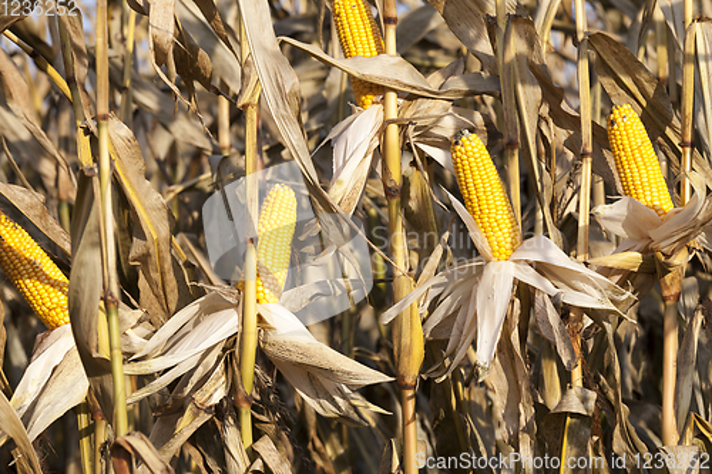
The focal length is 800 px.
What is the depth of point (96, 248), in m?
0.905
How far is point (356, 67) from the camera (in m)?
1.124
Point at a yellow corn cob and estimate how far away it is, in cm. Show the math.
Location: (484, 194)
Opposite edges: (460, 131), (509, 256)
Apparent span = sqrt((509 - 460)**2 + (256 - 131)**2) = 134 px
Actual span ~ 18.5 cm
Distance from the camera = focal length * actual span / apparent span = 800 * 18.5 / 134 = 110.4 cm
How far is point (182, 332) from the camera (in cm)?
109.8
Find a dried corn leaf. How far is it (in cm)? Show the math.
Location: (89, 291)
Opposite edges: (80, 174), (106, 410)
Apparent span = sqrt((106 - 80)**2 + (410 - 174)**2) = 237 px
Actual span ~ 27.1 cm
Distance from the camera = focal length * actual span / apparent span = 800 * 27.1 / 237 = 91.5 cm
